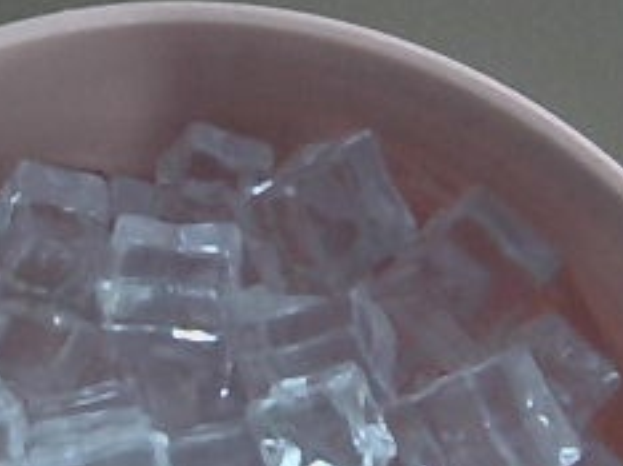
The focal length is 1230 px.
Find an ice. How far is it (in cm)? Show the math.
Pixel: (318, 427)
Edges: (261, 456), (379, 414)
Apparent size = √((379 - 261)² + (456 - 414)²) = 125 px
True size ≈ 2.3 cm
Distance = focal length × true size / apparent size = 1230 × 2.3 / 125 = 22.6 cm
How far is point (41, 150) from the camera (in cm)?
23.4
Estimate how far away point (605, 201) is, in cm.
18.8
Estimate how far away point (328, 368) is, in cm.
22.5
